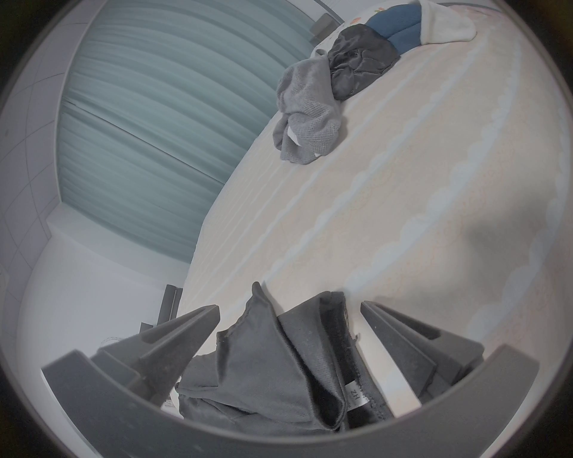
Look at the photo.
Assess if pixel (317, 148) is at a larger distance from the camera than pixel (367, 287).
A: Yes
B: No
A: Yes
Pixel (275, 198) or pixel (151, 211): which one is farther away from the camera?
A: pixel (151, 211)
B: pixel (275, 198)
A: pixel (151, 211)
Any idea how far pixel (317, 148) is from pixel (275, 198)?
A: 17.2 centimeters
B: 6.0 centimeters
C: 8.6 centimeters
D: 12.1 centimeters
D: 12.1 centimeters
